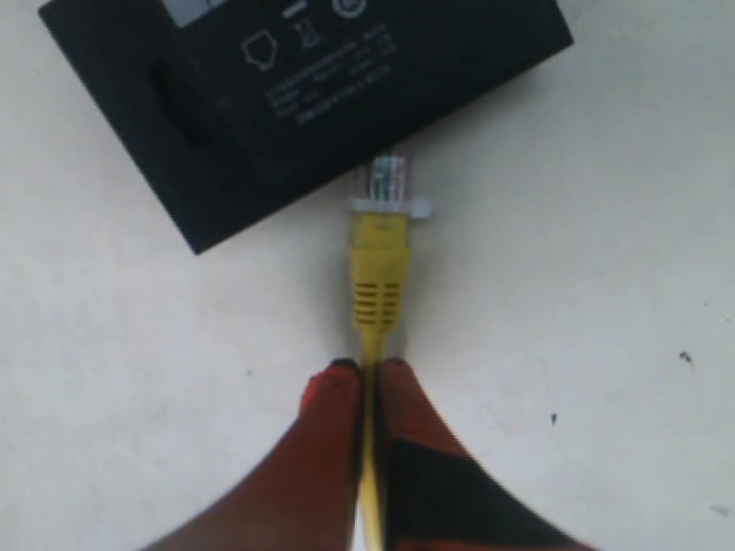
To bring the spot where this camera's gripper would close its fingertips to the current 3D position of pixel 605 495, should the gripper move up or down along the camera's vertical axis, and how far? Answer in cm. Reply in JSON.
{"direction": "down", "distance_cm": 2.5}

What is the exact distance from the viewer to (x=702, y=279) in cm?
12.4

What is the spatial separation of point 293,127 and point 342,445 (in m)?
0.056

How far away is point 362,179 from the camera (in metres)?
0.118

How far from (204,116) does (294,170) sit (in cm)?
1.9

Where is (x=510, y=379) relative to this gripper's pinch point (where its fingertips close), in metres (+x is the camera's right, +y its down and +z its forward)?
(0.031, -0.002, 0.010)

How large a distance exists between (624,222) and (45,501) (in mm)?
152

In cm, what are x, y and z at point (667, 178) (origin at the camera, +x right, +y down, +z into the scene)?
(6.4, -1.5, 12.2)

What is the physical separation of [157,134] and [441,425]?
0.238 feet

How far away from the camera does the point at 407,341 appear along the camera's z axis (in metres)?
0.130

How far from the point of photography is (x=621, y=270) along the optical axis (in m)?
0.125

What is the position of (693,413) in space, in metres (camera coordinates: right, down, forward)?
(0.074, 0.037, 0.129)

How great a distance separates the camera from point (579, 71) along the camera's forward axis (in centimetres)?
11.9

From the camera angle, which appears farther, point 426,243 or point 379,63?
point 426,243

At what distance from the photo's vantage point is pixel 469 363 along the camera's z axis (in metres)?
0.130

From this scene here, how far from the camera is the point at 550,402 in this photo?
130 millimetres

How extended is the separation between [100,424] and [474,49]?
0.119m

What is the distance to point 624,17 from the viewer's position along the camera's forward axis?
117mm

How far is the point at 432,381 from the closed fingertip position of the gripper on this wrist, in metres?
0.018

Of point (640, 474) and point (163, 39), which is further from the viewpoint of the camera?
point (640, 474)

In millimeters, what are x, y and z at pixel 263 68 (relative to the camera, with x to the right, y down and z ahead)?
(-19, -33, 103)

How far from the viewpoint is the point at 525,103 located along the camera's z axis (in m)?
0.121

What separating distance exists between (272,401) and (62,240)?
0.200 feet

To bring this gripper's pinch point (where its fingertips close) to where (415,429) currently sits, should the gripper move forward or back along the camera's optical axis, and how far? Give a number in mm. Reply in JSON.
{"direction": "back", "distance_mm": 33}
